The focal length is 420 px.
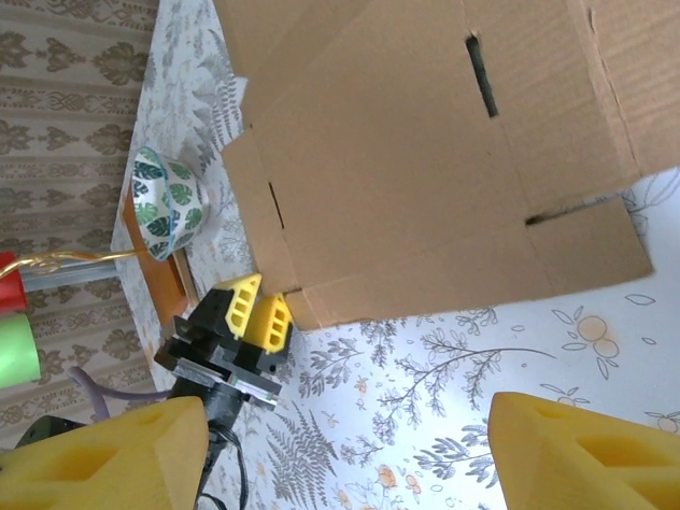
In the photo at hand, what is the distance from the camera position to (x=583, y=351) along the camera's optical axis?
0.19m

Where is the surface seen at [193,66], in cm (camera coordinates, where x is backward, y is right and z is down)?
(-44.6, -15.7, -20.2)

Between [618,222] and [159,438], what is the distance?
0.18 metres

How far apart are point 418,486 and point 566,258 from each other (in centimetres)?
19.8

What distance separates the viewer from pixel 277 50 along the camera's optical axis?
12.04 inches

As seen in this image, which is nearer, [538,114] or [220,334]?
[538,114]

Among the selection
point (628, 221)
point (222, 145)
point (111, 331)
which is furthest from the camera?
point (111, 331)

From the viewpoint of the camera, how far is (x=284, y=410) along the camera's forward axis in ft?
1.37

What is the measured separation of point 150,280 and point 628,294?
1.995 feet

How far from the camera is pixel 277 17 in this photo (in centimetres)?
30.2

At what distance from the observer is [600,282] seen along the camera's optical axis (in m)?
0.18

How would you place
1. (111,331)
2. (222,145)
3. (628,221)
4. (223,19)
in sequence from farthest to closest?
(111,331), (222,145), (223,19), (628,221)

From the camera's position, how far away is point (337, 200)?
0.932 ft

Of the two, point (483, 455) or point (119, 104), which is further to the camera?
point (119, 104)

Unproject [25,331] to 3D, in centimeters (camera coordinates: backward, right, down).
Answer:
(-49.5, -37.3, 9.1)

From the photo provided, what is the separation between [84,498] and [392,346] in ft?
0.80

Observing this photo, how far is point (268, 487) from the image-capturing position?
47.8cm

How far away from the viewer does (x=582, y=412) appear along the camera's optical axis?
0.08 metres

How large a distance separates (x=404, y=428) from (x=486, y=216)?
6.60 inches

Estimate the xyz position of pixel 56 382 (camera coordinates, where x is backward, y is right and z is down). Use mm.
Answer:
(-767, -521, 234)

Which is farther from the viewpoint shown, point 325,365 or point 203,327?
point 325,365

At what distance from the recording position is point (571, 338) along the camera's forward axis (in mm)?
196

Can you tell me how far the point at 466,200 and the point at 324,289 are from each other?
0.14m
